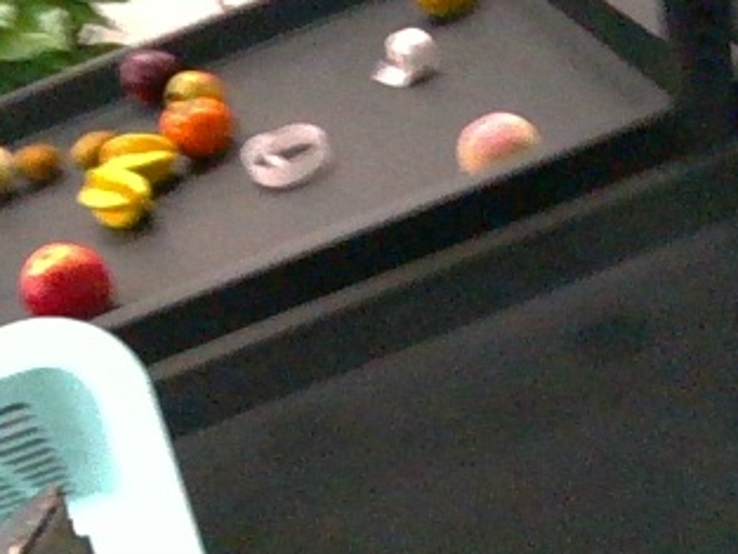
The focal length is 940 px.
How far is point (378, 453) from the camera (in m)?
0.738
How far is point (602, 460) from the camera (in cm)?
67.3
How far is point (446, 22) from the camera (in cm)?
129.9
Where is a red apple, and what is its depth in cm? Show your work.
Location: (62, 277)
Endpoints: (20, 281), (109, 281)
Size in the image = 109 − 20 = 89 px
Real size ≈ 9.1 cm
Depth = focal length × real size ÷ size in the image = 940 × 9.1 ÷ 89 = 96.1 cm
